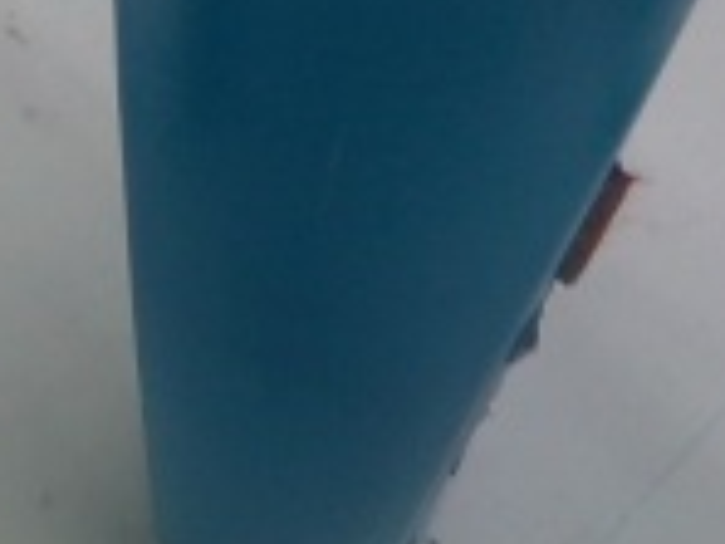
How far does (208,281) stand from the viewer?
9.4cm

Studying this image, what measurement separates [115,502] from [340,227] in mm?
120

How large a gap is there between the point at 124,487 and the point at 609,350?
0.095 meters

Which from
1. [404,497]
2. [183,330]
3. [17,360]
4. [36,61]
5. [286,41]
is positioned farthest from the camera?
[36,61]

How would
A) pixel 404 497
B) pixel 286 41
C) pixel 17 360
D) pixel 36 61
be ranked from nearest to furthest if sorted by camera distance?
pixel 286 41 < pixel 404 497 < pixel 17 360 < pixel 36 61

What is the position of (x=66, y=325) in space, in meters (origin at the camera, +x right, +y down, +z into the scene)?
(-0.056, 0.010, 0.199)

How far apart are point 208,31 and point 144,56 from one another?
11mm

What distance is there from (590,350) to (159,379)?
0.112m

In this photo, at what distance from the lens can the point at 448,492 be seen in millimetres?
193

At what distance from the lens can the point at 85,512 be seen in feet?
0.601

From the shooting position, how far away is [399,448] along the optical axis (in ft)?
0.389

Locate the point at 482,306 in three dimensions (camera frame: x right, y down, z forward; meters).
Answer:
(0.010, 0.003, 0.094)

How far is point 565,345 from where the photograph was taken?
21.1cm

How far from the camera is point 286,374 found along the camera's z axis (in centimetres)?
10.2

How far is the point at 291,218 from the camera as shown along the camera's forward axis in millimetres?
81

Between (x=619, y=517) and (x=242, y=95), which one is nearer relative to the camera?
(x=242, y=95)

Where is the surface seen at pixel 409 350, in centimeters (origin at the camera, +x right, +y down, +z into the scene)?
(0.4, 0.7, 9.8)

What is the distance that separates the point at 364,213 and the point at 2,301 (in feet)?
0.459

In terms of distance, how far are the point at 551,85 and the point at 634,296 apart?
156 mm

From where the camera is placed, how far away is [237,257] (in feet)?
0.291

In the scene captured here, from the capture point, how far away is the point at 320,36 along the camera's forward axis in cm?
6.4

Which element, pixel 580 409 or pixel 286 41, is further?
pixel 580 409
